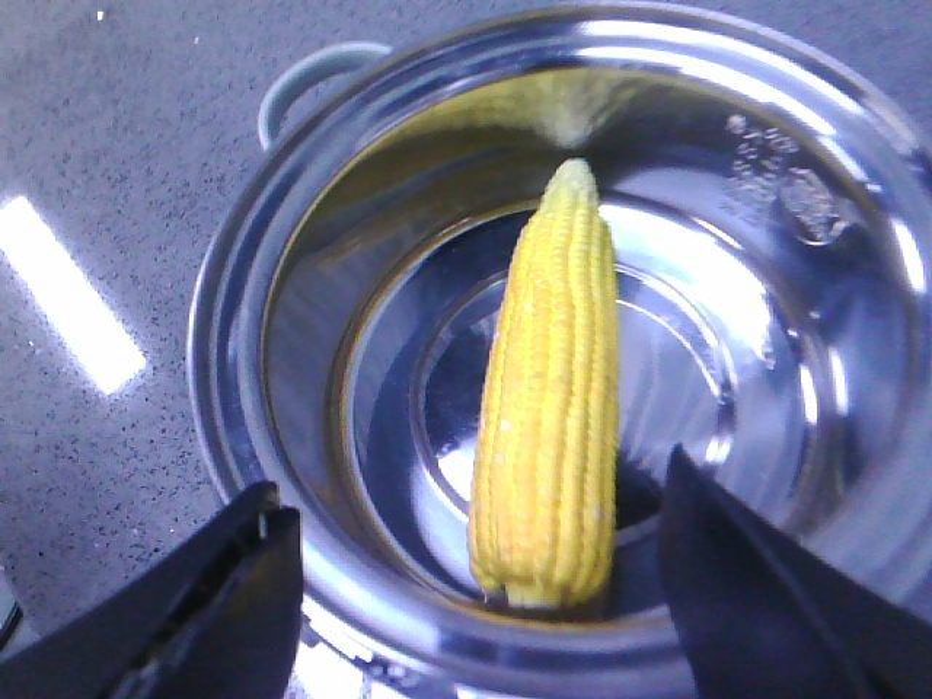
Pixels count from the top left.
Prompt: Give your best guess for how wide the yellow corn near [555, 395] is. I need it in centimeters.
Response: 4.6 centimeters

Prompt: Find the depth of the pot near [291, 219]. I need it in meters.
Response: 0.258 meters

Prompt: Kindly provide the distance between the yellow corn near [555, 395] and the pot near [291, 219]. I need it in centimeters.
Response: 11.3 centimeters

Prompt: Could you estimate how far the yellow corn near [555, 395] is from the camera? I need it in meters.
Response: 0.234 meters

